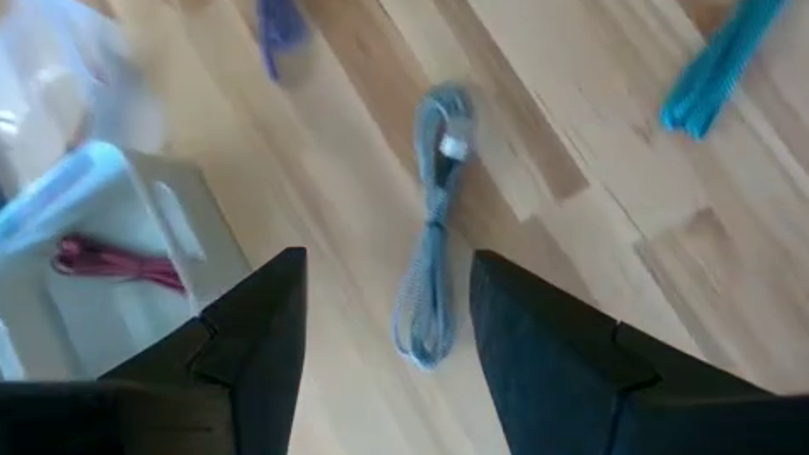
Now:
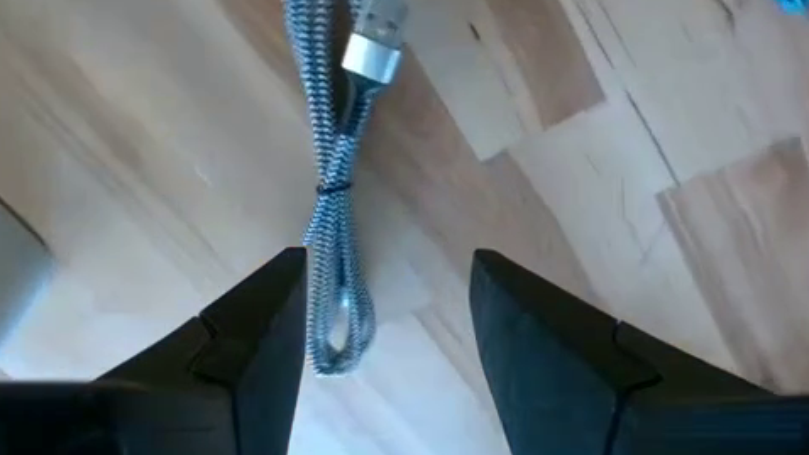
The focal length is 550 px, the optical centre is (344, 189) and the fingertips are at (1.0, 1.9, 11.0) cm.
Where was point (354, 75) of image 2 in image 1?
[445, 157]
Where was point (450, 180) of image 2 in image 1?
[503, 235]
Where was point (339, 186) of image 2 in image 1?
[436, 223]
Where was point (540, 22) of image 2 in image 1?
[547, 145]
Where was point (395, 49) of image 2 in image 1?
[468, 147]
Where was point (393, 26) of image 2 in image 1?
[466, 132]
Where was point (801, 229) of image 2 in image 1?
[736, 271]
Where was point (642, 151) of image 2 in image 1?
[617, 216]
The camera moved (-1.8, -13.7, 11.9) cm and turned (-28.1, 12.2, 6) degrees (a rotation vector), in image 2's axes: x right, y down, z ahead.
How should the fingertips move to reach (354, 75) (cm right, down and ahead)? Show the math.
Same point in image 1: (445, 157)
Lens distortion: small
With the camera's turn undone = (445, 157) rotated by (28.1, -12.2, -6) degrees = (311, -151)
Disparity in y = -151 - 75 = -226 px
Pixels from centre = -151 - 189 = -340 px
Depth = (focal length * move down - pixels from centre * move ahead) / disparity = (550 * (-13.7) - (-340) * 11.9) / (-226) = (-7535 - (-4046)) / (-226) = -3489 / (-226) = 15.4 cm
Right of the camera = (x - centre x) * depth / focal length = (354 - 344) * 15.4 / 550 = 0.3 cm
Down from the camera = (y - centre y) * depth / focal length = (75 - 189) * 15.4 / 550 = -3.2 cm
From the fingertips = (right, down, depth) - fingertips = (0.3, -3.2, 15.4) - (1.0, 1.9, 11.0) = (-0.7, -5.1, 4.4) cm
Would the fingertips close on that exact spot? no
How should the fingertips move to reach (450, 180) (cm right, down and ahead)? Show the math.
Same point in image 1: (503, 235)
Lens distortion: small
With the camera's turn undone = (503, 235) rotated by (28.1, -12.2, -6) degrees = (377, -57)
Disparity in y = -57 - 180 = -237 px
Pixels from centre = -57 - 189 = -246 px
Depth = (focal length * move down - pixels from centre * move ahead) / disparity = (550 * (-13.7) - (-246) * 11.9) / (-237) = (-7535 - (-2927.4)) / (-237) = -4607.6 / (-237) = 19.4 cm
Right of the camera = (x - centre x) * depth / focal length = (450 - 344) * 19.4 / 550 = 3.7 cm
Down from the camera = (y - centre y) * depth / focal length = (180 - 189) * 19.4 / 550 = -0.3 cm
From the fingertips = (right, down, depth) - fingertips = (3.7, -0.3, 19.4) - (1.0, 1.9, 11.0) = (2.7, -2.2, 8.4) cm
Would the fingertips close on that exact spot? no
